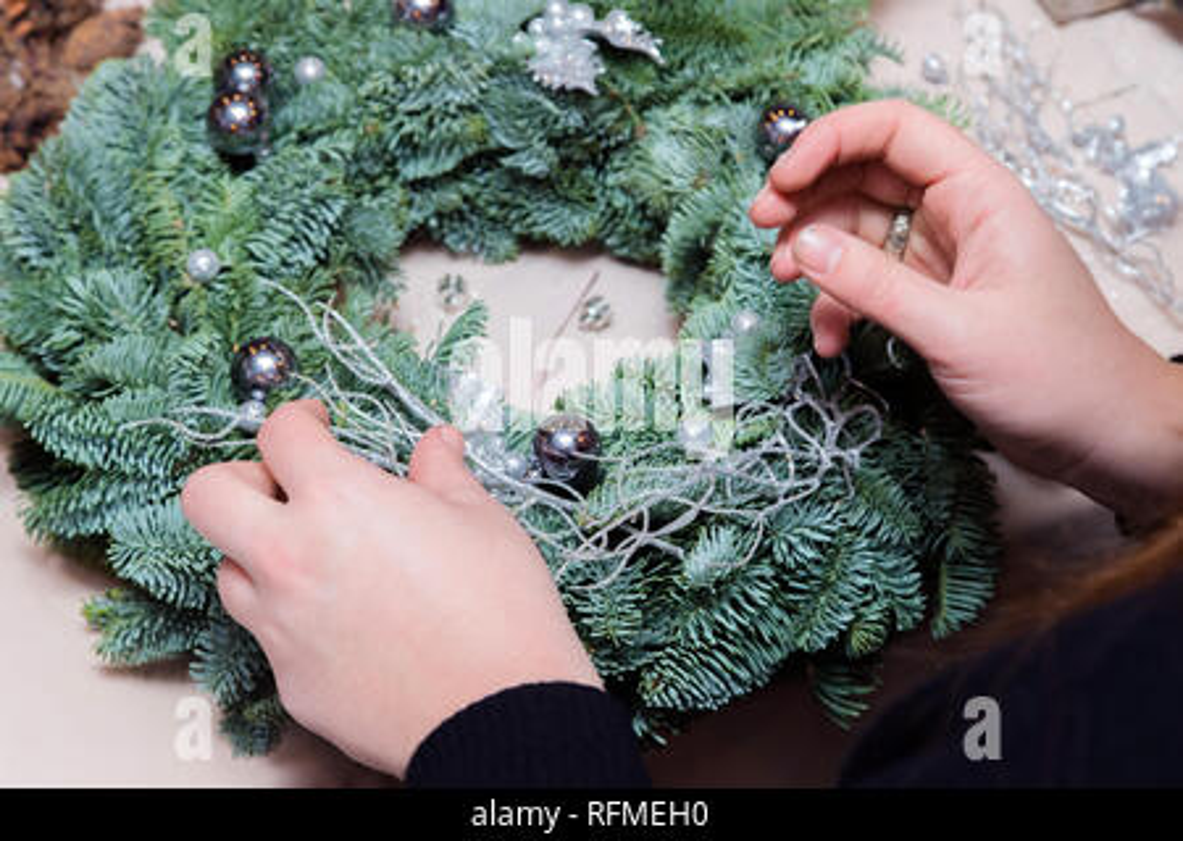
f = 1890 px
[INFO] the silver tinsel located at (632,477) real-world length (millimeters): 240
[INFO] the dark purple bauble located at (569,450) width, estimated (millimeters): 27
